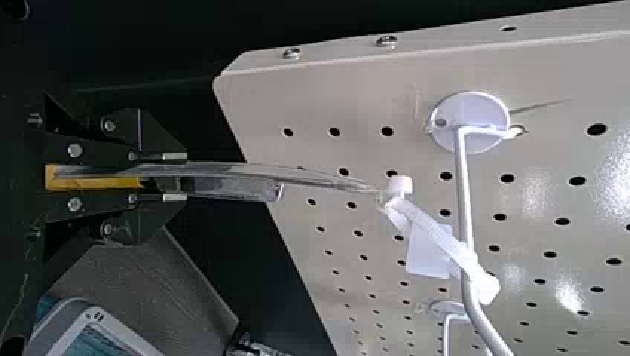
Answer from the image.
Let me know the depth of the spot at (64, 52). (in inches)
approx. 11.3 in
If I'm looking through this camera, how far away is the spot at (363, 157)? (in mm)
approx. 184 mm
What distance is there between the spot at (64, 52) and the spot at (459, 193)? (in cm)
approx. 34.7 cm
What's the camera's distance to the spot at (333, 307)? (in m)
approx. 0.329 m
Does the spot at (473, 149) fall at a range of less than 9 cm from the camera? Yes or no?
no
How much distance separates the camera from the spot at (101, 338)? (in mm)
approx. 303 mm
